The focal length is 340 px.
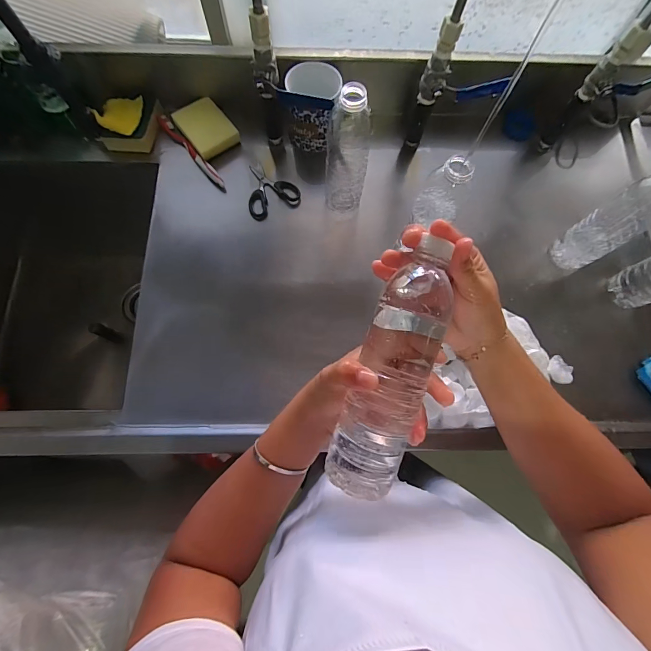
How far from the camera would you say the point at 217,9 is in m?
0.57

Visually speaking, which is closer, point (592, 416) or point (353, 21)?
point (592, 416)

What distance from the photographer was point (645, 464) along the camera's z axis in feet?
2.75

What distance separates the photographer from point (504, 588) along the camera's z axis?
22.5cm

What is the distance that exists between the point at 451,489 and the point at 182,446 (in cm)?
36.9

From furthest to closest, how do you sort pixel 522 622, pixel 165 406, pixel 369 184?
1. pixel 369 184
2. pixel 165 406
3. pixel 522 622

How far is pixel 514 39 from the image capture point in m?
0.61

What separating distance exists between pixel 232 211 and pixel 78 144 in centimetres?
34.0

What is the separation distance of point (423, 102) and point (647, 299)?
17.98 inches

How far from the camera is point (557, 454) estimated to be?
0.31 m

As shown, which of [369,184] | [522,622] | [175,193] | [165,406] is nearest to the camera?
[522,622]

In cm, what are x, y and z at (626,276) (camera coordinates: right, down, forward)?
(46.3, -7.5, 53.1)

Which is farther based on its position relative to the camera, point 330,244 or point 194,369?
point 330,244

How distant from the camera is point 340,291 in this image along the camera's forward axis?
529mm

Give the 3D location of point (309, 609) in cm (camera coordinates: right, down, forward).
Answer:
(-1.0, 17.3, 21.0)

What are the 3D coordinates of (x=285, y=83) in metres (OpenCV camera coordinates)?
(-0.063, -0.379, 0.541)

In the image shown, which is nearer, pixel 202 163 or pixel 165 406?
pixel 165 406

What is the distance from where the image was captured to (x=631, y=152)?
2.142 ft

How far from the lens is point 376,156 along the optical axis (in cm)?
68.8

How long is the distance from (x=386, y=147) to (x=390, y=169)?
4.2 cm

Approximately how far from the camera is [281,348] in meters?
0.52

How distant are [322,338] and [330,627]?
36.1 cm

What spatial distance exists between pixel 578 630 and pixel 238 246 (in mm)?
563
